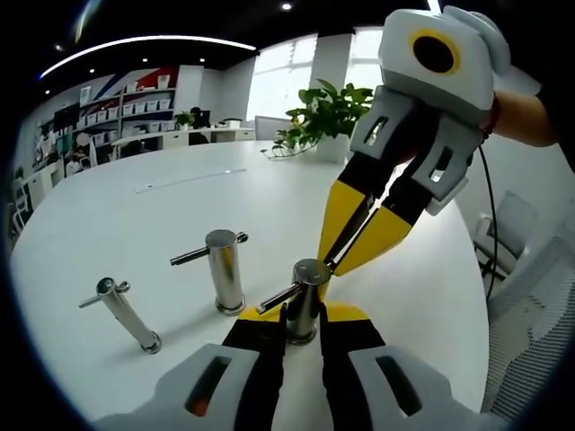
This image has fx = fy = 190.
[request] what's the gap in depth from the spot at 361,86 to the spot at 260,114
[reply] 161 cm
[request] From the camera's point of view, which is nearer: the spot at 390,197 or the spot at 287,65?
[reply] the spot at 390,197
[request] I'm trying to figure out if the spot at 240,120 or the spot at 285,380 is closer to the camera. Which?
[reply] the spot at 285,380
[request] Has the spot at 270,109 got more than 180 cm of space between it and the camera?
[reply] yes
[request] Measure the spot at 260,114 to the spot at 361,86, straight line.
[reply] 239 cm
